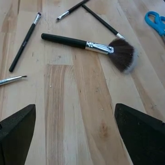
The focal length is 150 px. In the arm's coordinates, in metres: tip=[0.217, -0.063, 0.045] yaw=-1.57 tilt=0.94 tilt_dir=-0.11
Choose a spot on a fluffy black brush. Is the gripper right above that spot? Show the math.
Fluffy black brush: at (123, 52)
Spot straight below the gripper: (63, 132)
Error right in the image ≈ 0.090 m
Error up in the image ≈ 0.119 m
Image right, in the arm's axes = (cos(yaw), sin(yaw)) = (cos(-1.57), sin(-1.57)) = (0.001, -1.000)
Image up, in the arm's axes = (-sin(yaw), cos(yaw)) = (1.000, 0.001)
Move = error right × image right + error up × image up = 0.090 × (0.001, -1.000) + 0.119 × (1.000, 0.001) = (0.119, -0.090) m
New position = tip + move = (0.217, -0.063) + (0.119, -0.090) = (0.336, -0.153) m
Length of the move = √(0.119² + (-0.090)²) = 0.149 m
Lined up (within 0.02 m)? 0.149 ≥ 0.02, so no
